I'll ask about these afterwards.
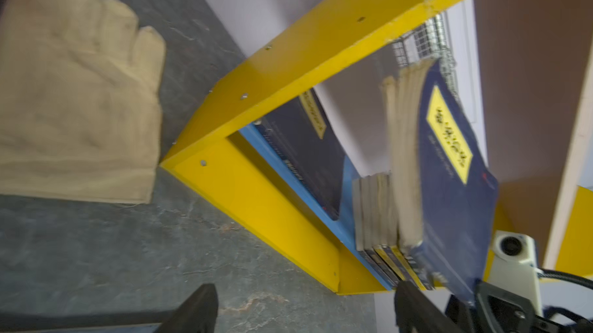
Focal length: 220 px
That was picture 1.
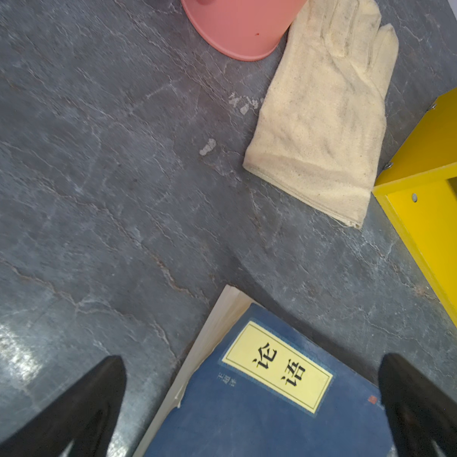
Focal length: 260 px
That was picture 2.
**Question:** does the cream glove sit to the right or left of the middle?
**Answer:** Right

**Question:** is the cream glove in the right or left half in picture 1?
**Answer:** Left

